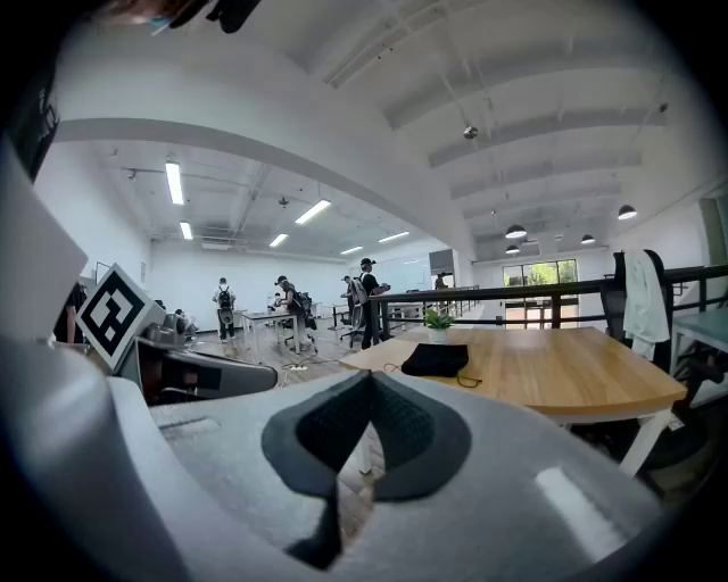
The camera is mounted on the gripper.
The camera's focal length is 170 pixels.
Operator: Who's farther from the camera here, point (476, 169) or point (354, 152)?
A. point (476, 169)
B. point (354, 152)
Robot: A. point (476, 169)
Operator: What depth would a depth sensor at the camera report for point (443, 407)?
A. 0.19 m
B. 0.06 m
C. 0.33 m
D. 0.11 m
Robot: B. 0.06 m
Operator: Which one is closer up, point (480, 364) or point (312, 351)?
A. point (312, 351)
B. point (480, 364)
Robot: B. point (480, 364)
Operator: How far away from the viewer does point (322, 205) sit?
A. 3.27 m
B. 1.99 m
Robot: A. 3.27 m
